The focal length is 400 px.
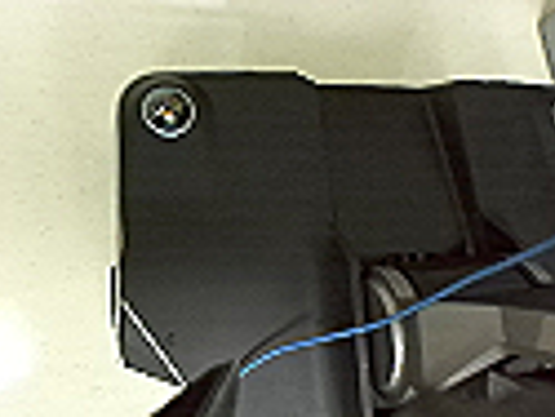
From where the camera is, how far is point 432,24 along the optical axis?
876 mm

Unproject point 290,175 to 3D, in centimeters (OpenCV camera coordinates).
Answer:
(1.5, -3.7, 44.9)

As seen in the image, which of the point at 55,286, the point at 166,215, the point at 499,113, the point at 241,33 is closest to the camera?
the point at 166,215

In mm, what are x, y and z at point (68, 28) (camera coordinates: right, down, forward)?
(-359, -311, 716)

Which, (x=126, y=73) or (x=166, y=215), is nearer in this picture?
(x=166, y=215)

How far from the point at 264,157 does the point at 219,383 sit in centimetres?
35.5

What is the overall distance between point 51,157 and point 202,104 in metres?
0.375

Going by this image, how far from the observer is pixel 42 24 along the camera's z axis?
709mm

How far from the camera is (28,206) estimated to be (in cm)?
67.0

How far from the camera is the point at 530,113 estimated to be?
0.538 metres

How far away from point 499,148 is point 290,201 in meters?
0.294

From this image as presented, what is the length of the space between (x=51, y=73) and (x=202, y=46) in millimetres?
259

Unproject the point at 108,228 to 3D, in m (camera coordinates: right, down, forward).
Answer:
(-0.279, 0.033, 0.686)

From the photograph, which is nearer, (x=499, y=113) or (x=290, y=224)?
(x=290, y=224)

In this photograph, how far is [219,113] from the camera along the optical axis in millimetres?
453

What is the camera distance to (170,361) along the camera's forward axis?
38.8cm

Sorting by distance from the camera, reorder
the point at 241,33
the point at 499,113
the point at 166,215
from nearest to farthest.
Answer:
the point at 166,215 < the point at 499,113 < the point at 241,33

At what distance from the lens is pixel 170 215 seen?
1.391ft

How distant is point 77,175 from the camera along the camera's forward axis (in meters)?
0.689

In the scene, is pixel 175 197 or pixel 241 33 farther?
pixel 241 33

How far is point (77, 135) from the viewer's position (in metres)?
0.698

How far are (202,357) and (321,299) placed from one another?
129mm

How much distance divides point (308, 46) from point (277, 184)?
0.472 metres
